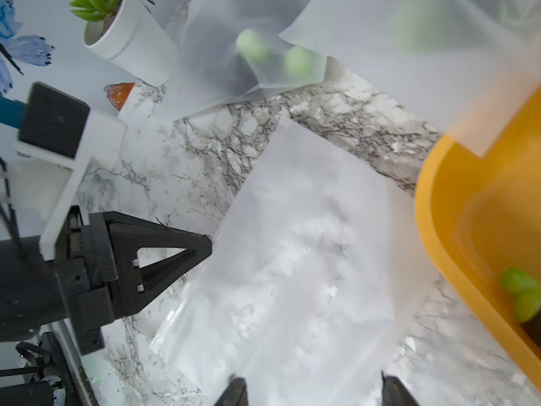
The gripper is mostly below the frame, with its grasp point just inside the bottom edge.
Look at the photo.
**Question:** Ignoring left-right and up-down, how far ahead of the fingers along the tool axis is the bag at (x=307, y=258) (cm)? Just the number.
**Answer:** 14.9

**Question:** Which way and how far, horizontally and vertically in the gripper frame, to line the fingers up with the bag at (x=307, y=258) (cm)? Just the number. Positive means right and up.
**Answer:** [-0.1, -3.6]

